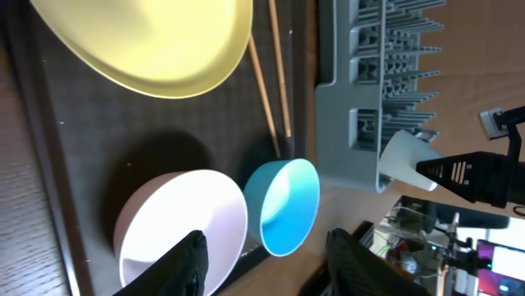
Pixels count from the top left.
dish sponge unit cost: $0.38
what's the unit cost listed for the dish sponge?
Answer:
$0.38 each
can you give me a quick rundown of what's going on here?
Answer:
it's a view down onto a dark surface with some colourful dishes on it and a grey rack off to the right. a black gripper on the right side is holding something white by the rack. the floor looks like wood and there's blurry clutter in the bottom right corner.
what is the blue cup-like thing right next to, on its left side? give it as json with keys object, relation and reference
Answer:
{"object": "blue cup-like thing", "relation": "next to", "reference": "pale pinkish bowl"}
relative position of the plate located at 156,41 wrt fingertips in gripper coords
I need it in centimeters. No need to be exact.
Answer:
Left 9 centimeters / up 5 centimeters / forward 17 centimeters.
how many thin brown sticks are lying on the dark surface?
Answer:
there are two thin brown sticks.
